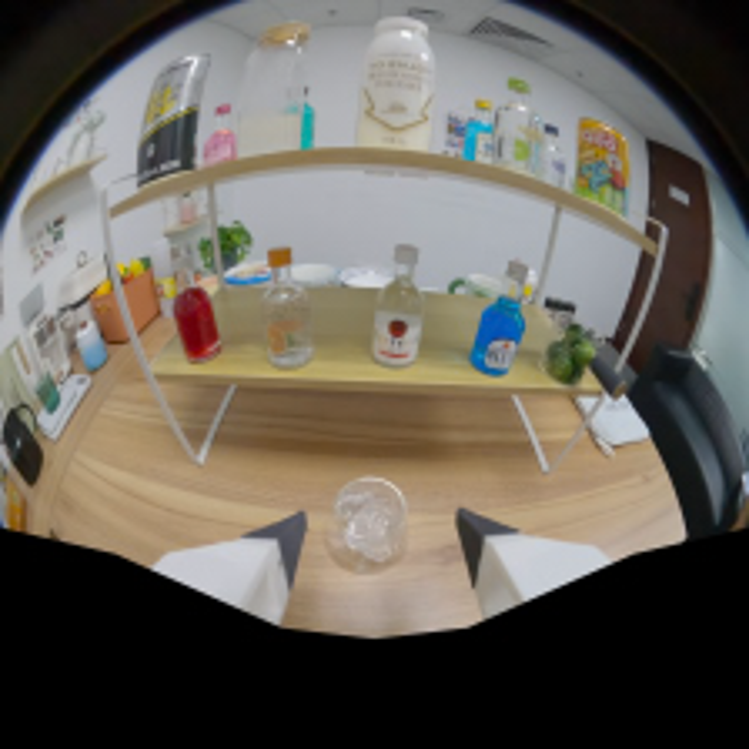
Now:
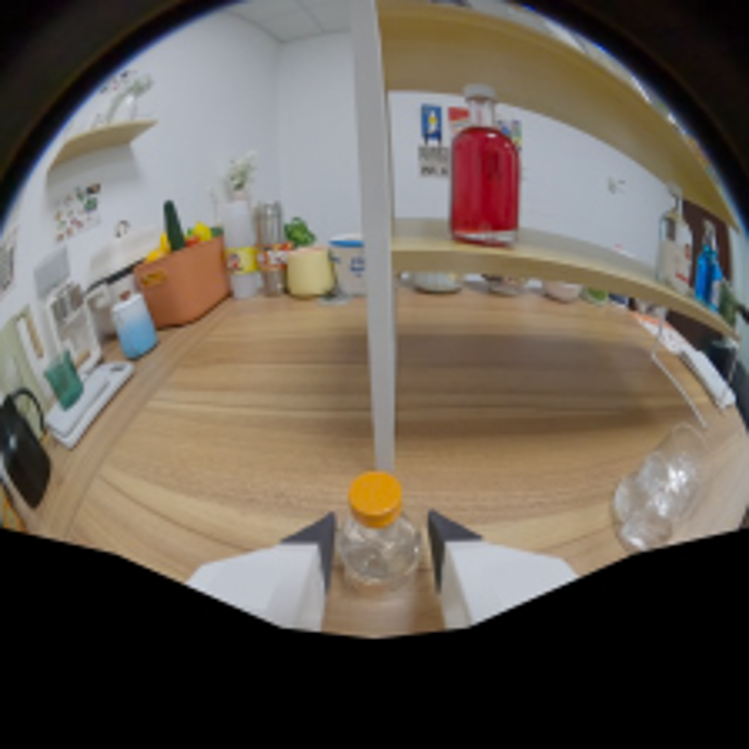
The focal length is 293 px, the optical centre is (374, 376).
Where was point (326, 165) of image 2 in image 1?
hidden
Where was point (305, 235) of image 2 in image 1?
[243, 238]
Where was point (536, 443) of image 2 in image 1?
[296, 457]
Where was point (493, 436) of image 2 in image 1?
[269, 448]
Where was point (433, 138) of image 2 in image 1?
hidden
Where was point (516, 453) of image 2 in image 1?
[277, 462]
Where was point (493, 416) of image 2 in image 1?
[277, 434]
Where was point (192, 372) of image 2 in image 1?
[125, 387]
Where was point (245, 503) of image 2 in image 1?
[140, 472]
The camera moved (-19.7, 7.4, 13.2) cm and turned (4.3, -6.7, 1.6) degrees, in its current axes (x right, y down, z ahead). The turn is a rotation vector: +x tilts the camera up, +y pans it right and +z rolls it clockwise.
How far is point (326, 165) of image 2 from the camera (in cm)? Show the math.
Match in image 1: hidden, so can't triangulate
Depth by eye ~ 151.0 cm
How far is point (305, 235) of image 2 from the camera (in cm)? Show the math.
Match in image 1: (243, 238)
Lens distortion: too large to triangulate
Depth by eye ~ 118.6 cm
